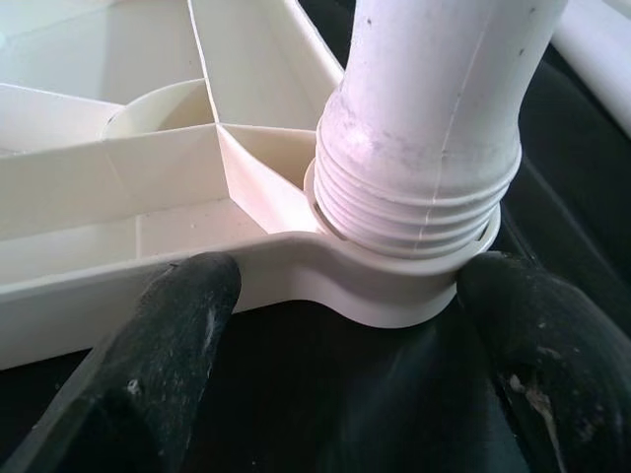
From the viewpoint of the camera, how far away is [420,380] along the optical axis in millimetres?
110

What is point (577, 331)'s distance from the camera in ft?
0.203

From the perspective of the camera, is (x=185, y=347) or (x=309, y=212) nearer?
(x=185, y=347)

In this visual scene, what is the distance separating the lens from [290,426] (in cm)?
10.1

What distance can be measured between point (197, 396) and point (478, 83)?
7.3 cm

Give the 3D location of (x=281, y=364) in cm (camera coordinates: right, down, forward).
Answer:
(-1.0, 3.7, 11.2)

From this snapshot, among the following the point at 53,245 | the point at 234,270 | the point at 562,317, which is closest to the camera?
the point at 562,317

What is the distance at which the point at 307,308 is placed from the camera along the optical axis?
0.118 m

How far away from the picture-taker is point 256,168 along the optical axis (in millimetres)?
127

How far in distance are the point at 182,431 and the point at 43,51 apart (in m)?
0.261

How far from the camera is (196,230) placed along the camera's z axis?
0.146 metres

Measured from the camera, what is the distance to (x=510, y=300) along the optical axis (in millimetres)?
73

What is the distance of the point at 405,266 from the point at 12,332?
0.301 ft

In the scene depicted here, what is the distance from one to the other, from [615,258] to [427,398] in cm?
8.5

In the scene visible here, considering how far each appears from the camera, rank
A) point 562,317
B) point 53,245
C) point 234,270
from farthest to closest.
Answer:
point 53,245, point 234,270, point 562,317

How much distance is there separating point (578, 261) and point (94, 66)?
258 mm

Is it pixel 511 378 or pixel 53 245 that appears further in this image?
pixel 53 245

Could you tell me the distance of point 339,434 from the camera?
0.101 m

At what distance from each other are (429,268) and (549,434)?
39mm

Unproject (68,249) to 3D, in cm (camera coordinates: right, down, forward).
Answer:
(-8.7, 0.6, 13.9)

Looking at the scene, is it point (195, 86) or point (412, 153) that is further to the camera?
point (195, 86)

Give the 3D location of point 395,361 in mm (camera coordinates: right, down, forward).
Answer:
(22, 37, 113)

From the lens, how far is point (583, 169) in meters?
0.161
